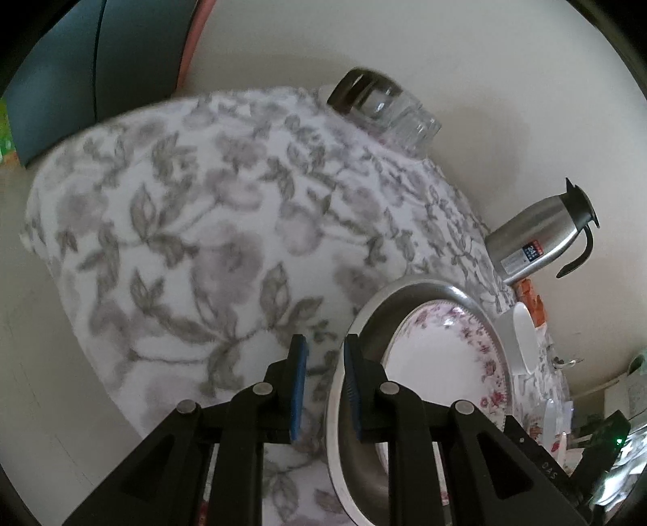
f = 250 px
The z-distance from the camera to the spot at (x=138, y=157) is 19 centimeters.
The camera sees the spot at (x=355, y=276) at a depth of 24 centimeters.
The depth of the spot at (x=474, y=112) is 41 centimeters.
